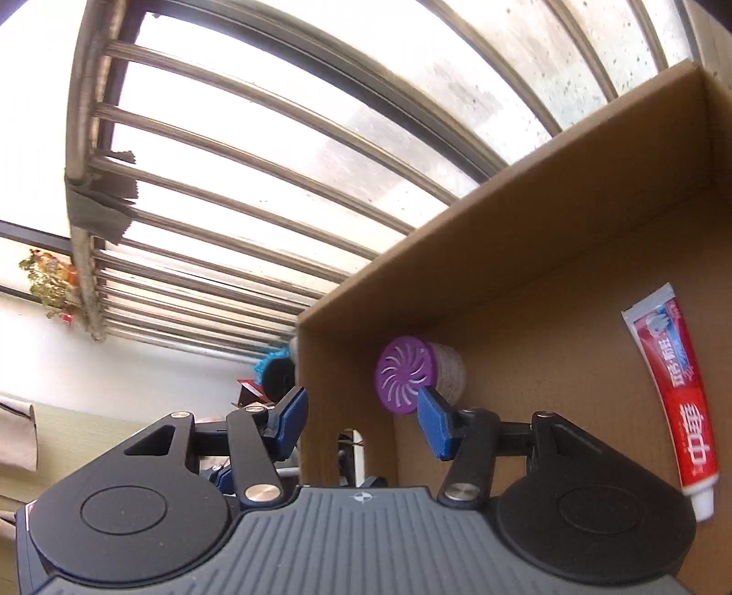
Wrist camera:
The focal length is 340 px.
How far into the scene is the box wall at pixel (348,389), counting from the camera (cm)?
30
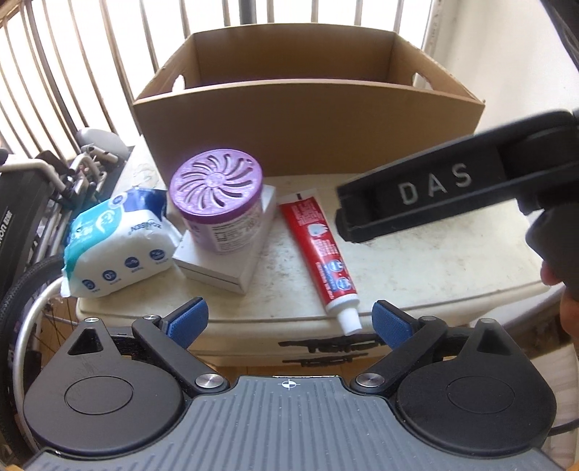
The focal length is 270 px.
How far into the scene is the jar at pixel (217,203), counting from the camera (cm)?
17
